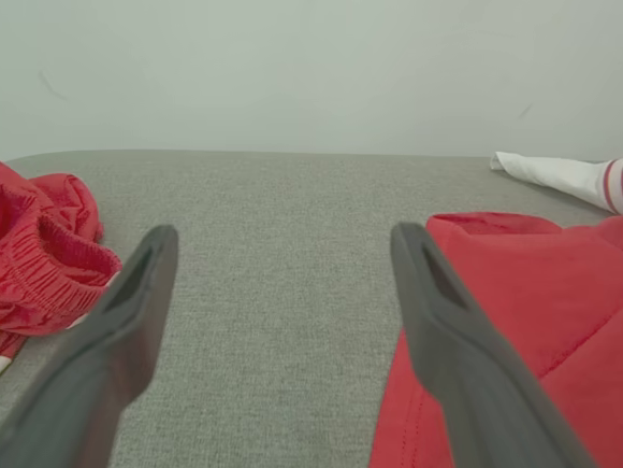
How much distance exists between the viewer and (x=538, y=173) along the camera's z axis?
1.371 feet

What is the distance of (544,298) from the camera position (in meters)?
0.260

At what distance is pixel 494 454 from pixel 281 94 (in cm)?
58.6

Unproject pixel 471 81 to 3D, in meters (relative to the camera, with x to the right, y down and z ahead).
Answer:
(0.187, -0.180, 0.620)

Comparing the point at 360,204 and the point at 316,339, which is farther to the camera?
the point at 360,204

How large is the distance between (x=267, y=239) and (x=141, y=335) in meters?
0.255

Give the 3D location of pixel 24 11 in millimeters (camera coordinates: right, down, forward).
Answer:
(-328, -255, 565)

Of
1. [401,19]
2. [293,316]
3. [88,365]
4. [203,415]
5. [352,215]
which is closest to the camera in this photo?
[88,365]

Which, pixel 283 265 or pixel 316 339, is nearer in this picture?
pixel 316 339

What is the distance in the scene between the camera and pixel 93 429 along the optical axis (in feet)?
0.229

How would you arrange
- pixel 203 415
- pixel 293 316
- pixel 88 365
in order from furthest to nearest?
pixel 293 316
pixel 203 415
pixel 88 365

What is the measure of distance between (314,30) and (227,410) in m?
0.472

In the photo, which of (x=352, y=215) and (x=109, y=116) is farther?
(x=109, y=116)

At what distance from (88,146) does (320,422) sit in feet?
1.769

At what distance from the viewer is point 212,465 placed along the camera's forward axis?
0.212m

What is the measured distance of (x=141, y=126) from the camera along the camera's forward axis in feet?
2.077

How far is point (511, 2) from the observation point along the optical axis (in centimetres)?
58.0

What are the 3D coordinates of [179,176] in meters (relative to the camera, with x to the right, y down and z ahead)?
(-0.110, -0.048, 0.430)

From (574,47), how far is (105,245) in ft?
1.829

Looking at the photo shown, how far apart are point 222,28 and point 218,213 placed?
30.7 cm

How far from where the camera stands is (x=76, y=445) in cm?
6.5

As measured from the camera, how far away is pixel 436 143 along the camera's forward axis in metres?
0.654

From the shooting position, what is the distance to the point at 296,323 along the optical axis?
27.5 cm
